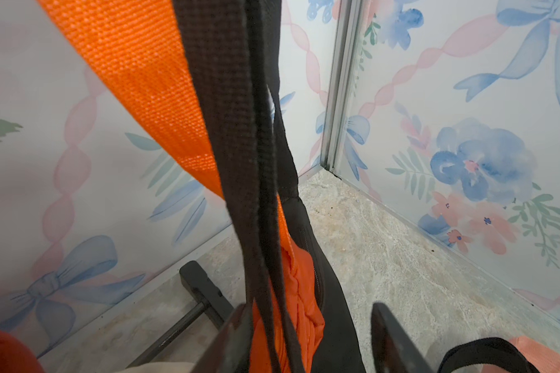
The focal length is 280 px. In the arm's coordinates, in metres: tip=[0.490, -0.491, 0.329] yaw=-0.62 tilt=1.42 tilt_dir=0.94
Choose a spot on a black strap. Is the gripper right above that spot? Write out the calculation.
Black strap: at (489, 350)
Spot straight below the gripper: (308, 342)
Error right in the picture ≈ 0.246 m
Error up in the picture ≈ 0.103 m (as if seen from straight overhead; perspective puts the point's pixel below the landing spot)
Picture right, in the arm's axes = (cos(yaw), sin(yaw)) = (cos(-0.62), sin(-0.62)) = (0.814, -0.581)
Picture up, in the arm's axes = (-sin(yaw), cos(yaw)) = (0.581, 0.814)
Move = error right · picture right + error up · picture up = 0.246 · (0.814, -0.581) + 0.103 · (0.581, 0.814) = (0.260, -0.059) m
Target = tip + move = (0.490, -0.491) + (0.260, -0.059) = (0.750, -0.550) m
Distance to move = √(0.260² + (-0.059)²) = 0.267 m
Lined up (within 0.02 m)? 0.267 ≥ 0.02, so no
